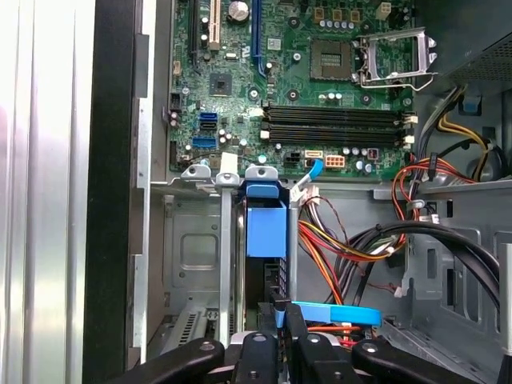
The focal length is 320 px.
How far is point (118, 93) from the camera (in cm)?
14.9
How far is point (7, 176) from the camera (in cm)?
31.0
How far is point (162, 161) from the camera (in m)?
0.291
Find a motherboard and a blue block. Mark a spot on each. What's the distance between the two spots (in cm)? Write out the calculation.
Motherboard: at (267, 91), depth ≈ 31.6 cm
Blue block: at (266, 222), depth ≈ 16.8 cm
Gap across the image ≈ 11.8 cm
Depth gap = 31.6 - 16.8 = 14.8 cm
Straight-line distance = sqrt(gap across the image^2 + depth gap^2) = sqrt(11.8^2 + 14.8^2) = 18.9 cm
